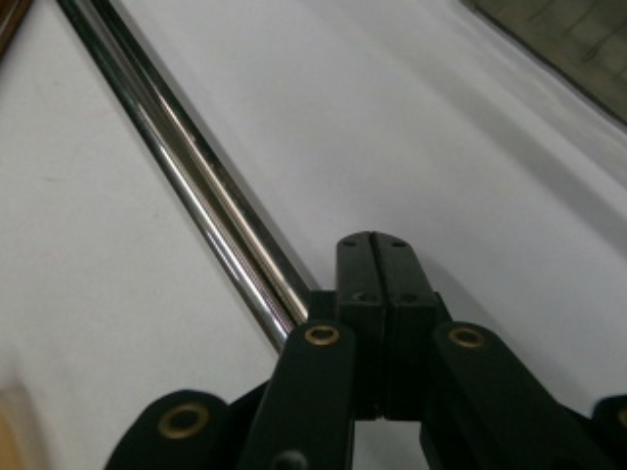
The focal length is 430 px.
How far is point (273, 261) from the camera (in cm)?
10.4
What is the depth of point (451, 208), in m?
0.117
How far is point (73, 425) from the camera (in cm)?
10.4
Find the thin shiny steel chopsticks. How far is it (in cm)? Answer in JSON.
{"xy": [177, 159], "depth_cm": 12.0}
